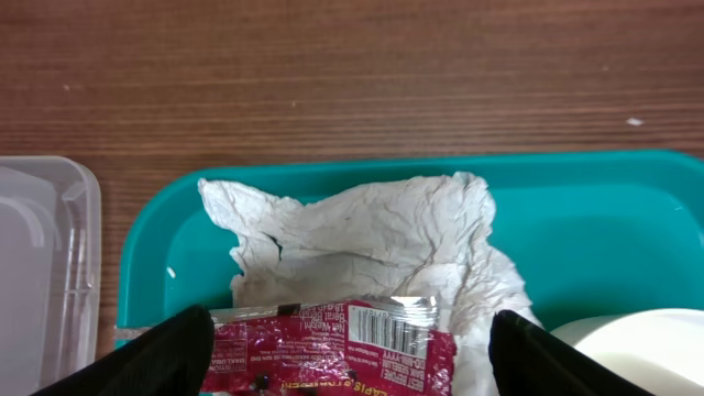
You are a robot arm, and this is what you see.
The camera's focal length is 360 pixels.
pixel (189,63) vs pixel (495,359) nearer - pixel (495,359)
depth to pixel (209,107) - 8.1 inches
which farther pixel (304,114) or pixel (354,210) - pixel (304,114)
